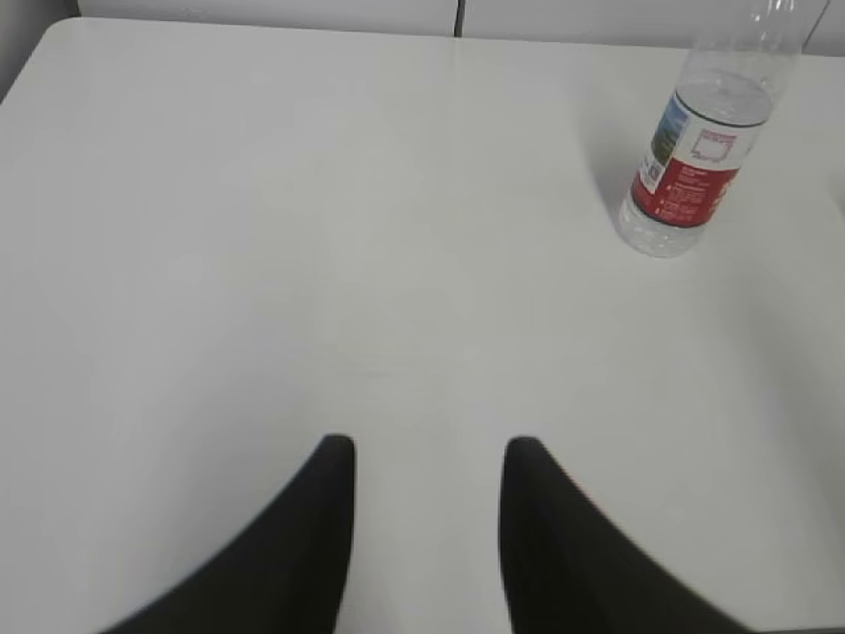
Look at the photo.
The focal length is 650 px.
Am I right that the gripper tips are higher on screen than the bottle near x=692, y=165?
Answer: No.
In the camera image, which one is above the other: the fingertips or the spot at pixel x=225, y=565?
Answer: The fingertips.
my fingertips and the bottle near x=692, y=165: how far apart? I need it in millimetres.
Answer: 368 mm.
